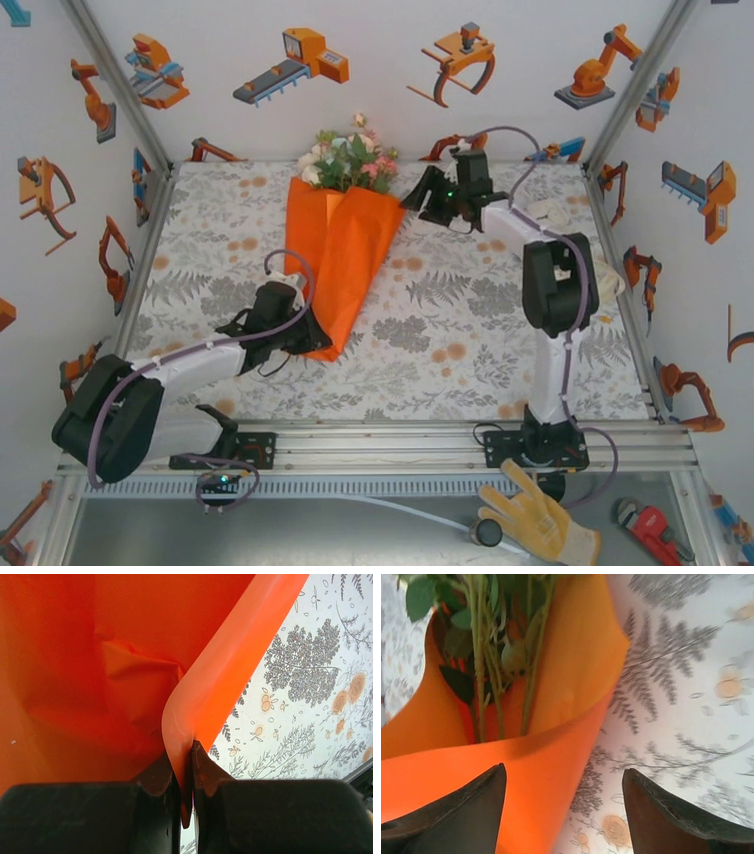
> how much to nudge the hand left or right for the flowers seen at 486,638
(in centimetres)
6.8 centimetres left
> If the end effector travels 30 centimetres straight along where it's pointed, does it stop short of the flowers seen at 486,638?
no
